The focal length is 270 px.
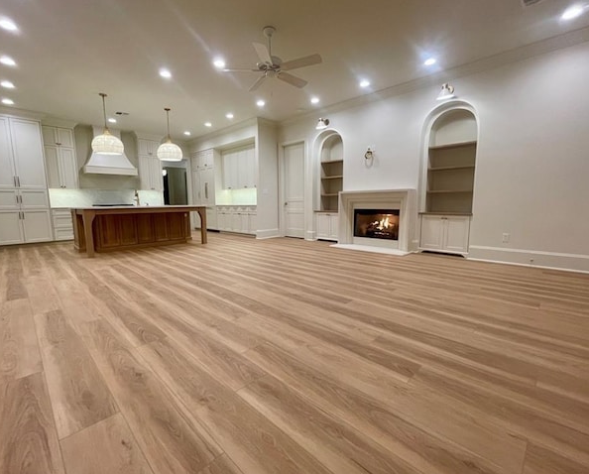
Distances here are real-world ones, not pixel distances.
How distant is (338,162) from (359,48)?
113 inches

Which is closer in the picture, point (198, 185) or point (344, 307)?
point (344, 307)

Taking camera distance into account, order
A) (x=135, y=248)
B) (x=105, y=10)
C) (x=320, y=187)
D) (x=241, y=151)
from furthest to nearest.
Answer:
(x=241, y=151)
(x=320, y=187)
(x=135, y=248)
(x=105, y=10)

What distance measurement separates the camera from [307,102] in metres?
5.77

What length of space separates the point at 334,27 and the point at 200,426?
399 cm

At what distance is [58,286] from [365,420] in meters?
3.49

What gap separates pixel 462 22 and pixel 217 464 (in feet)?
15.0

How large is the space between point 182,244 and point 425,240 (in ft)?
16.5

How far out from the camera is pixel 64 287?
9.65 ft

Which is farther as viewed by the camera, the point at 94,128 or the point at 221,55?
the point at 94,128

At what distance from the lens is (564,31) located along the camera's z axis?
3471mm

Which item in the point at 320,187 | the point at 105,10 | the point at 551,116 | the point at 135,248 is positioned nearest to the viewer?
the point at 105,10

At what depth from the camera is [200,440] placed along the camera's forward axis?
104 cm

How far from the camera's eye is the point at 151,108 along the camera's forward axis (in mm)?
5877

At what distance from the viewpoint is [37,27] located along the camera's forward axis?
10.1 ft

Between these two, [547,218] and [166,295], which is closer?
[166,295]

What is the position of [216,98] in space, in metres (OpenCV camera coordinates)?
(-1.56, -2.77, 5.40)

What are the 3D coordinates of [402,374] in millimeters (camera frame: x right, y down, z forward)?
(578, 741, 1473)

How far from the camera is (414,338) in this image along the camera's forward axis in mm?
1850

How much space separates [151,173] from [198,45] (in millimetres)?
5587

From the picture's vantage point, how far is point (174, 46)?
3534 mm

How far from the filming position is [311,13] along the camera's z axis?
2.98 meters

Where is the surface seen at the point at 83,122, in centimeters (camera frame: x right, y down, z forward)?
(-538, -292, 680)
